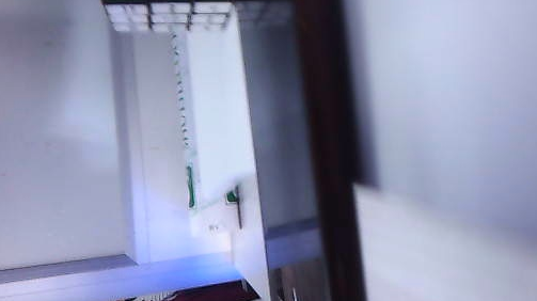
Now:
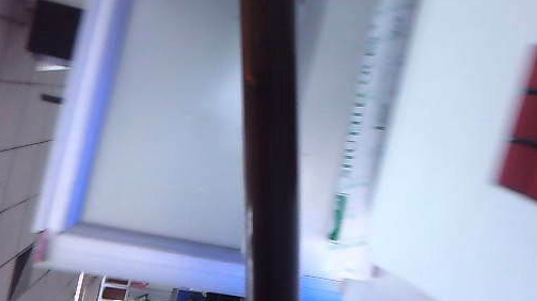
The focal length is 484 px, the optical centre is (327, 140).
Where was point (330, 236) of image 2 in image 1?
[190, 205]
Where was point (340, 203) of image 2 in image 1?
[189, 173]
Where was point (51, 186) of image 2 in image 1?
out of view
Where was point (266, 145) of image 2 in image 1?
moved
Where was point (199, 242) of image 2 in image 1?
[82, 260]
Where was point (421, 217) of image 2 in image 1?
[213, 139]
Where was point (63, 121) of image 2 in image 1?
out of view
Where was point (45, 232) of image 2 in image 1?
out of view
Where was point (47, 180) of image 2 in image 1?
out of view
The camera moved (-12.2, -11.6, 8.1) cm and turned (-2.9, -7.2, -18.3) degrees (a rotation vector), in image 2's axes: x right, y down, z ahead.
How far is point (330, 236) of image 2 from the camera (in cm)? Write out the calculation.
In image 1: (190, 205)
Lens distortion: small
With the camera's turn undone = (190, 205) rotated by (2.9, 7.2, 18.3) degrees = (244, 144)
Parallax in y = 144 - 236 = -92 px
Pixels from centre = 144 - 140 = 4 px
Depth = (focal length * move down - pixels from centre * move ahead) / parallax = (484 * (-11.6) - 4 * 8.1) / (-92) = (-5614.4 - 32.4) / (-92) = -5646.8 / (-92) = 61.4 cm
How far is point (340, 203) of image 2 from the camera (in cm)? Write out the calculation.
In image 1: (189, 173)
Lens distortion: small
With the camera's turn undone = (189, 173) rotated by (2.9, 7.2, 18.3) degrees = (252, 114)
Parallax in y = 114 - 203 = -89 px
Pixels from centre = 114 - 140 = -26 px
Depth = (focal length * move down - pixels from centre * move ahead) / parallax = (484 * (-11.6) - (-26) * 8.1) / (-89) = (-5614.4 - (-210.6)) / (-89) = -5403.8 / (-89) = 60.7 cm
